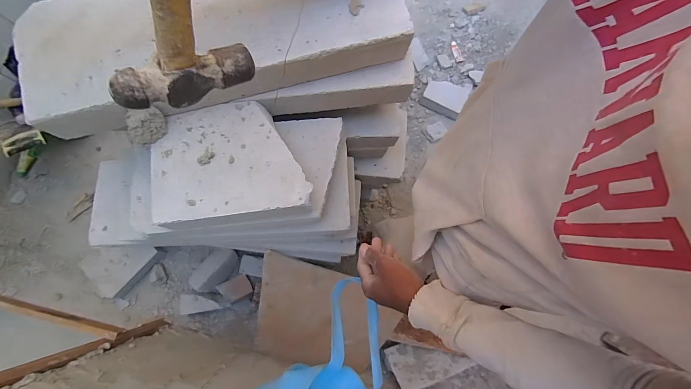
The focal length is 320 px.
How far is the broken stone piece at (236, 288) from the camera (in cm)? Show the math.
Edge pixels: (221, 295), (250, 281)
Real span ≈ 12.8 cm
Span in pixels = √((250 − 221)² + (295 − 281)²) = 32 px
Depth = focal length × real span ÷ span in pixels = 320 × 12.8 ÷ 32 = 128.0 cm
